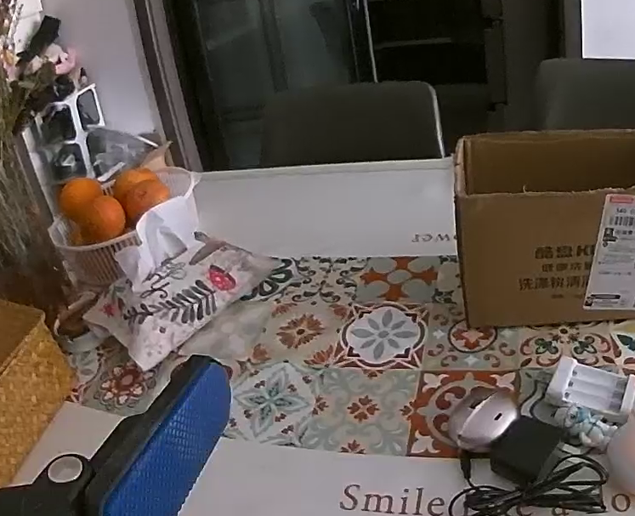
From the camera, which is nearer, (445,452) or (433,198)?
(445,452)

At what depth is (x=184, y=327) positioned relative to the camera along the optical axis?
580 millimetres

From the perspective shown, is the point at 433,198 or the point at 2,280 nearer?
the point at 2,280

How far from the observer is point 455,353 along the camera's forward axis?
19.33 inches

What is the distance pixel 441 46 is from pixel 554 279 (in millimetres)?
2609

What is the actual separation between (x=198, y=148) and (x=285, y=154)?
120.7 centimetres

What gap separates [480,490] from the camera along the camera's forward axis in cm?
34.4

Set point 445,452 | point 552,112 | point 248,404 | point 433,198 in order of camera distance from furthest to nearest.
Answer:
1. point 552,112
2. point 433,198
3. point 248,404
4. point 445,452

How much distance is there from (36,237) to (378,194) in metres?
0.52

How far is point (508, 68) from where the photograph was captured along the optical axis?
170.5 cm

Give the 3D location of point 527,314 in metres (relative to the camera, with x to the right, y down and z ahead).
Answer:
(0.200, 0.057, 0.474)

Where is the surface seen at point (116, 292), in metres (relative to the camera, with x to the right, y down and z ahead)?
(-0.246, 0.045, 0.600)

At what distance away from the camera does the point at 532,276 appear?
0.45 m

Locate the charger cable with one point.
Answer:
(536, 493)

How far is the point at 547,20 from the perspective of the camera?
5.061ft

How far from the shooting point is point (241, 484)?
42.2 cm

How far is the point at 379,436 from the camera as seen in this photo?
43.2 cm

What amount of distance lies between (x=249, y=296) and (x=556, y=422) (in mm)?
393
